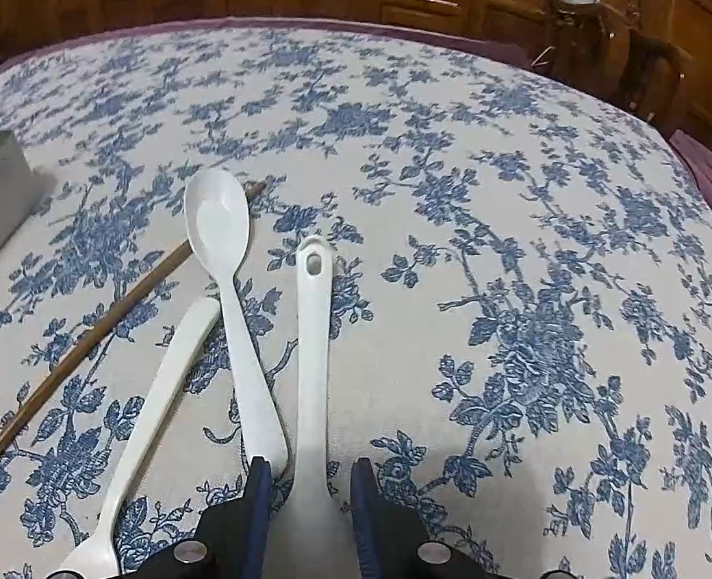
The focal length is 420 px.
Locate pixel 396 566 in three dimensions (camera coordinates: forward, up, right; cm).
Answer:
(7.0, -5.3, 0.9)

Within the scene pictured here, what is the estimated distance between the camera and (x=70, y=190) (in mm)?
232

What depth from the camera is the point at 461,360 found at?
6.62 inches

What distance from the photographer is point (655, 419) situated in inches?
6.27

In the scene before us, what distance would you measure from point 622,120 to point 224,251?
0.51 meters

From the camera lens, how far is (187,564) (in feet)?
0.20

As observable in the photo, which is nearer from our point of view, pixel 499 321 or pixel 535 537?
pixel 535 537

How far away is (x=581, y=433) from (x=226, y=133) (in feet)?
0.92

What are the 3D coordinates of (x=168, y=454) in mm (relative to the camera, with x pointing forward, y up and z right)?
(130, -57, -66)

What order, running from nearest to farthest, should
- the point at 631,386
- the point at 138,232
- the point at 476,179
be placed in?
the point at 631,386, the point at 138,232, the point at 476,179

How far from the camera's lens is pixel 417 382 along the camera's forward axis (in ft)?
0.52

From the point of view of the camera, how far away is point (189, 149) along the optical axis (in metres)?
0.26

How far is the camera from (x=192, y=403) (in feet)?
0.47

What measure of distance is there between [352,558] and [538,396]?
100 mm

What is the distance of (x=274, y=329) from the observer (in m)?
0.17

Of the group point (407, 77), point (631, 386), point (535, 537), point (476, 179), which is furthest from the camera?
point (407, 77)

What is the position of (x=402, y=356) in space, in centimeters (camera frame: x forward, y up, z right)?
(16.7, -2.6, 1.9)

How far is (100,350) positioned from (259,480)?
10.5cm

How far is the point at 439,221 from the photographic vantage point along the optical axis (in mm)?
226

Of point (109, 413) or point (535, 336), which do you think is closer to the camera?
point (109, 413)

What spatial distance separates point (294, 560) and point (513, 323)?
136 mm

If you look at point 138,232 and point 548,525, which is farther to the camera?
point 138,232

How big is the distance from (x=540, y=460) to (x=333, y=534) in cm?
8.4
